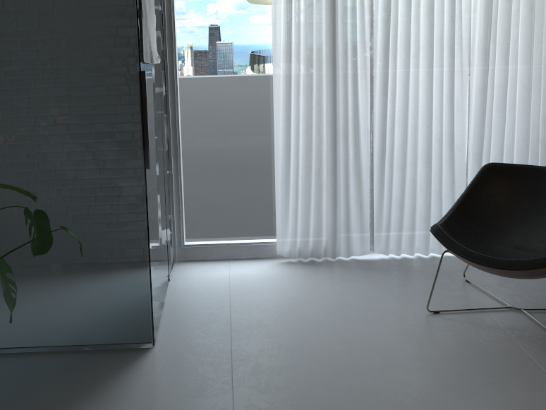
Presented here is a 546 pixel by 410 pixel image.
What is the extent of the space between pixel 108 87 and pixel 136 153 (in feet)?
1.02

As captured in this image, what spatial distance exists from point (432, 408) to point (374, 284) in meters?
1.26

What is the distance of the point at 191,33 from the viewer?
12.5ft

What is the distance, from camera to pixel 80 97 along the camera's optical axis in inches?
104

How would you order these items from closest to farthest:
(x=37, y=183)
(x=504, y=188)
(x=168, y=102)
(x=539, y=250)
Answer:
1. (x=37, y=183)
2. (x=539, y=250)
3. (x=504, y=188)
4. (x=168, y=102)

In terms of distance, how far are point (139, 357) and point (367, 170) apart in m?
1.89

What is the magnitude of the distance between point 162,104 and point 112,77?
0.96m

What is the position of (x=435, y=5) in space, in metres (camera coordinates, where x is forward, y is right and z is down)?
(3.81, 1.00, -1.23)

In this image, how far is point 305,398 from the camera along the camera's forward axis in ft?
8.25

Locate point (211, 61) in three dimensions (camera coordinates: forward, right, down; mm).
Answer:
(3860, -389, -908)

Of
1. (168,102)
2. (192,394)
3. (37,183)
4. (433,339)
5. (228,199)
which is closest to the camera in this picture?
(192,394)

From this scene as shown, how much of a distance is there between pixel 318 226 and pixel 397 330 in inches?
42.8

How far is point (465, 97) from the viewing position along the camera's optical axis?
391 centimetres

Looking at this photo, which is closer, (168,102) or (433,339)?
(433,339)

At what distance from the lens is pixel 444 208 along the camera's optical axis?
4105mm

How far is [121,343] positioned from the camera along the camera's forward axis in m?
2.92

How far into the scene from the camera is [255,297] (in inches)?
138

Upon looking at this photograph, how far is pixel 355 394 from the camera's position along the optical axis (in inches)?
100

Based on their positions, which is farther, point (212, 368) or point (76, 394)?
point (212, 368)

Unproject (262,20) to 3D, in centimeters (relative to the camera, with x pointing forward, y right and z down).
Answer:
(383, -6, -116)

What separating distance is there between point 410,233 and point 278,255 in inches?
33.9

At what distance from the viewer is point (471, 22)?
3.80 metres

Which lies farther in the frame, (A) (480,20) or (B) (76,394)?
(A) (480,20)
